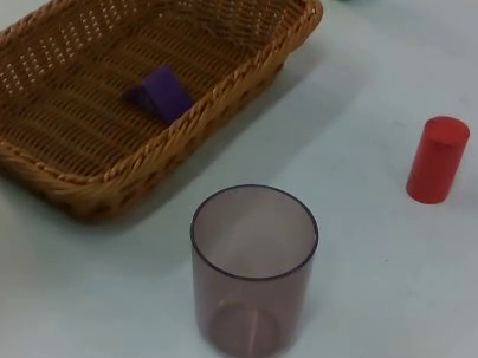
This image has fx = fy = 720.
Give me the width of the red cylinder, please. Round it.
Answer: 3 centimetres
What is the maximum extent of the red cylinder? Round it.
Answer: 6 centimetres
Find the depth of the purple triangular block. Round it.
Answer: 58 centimetres
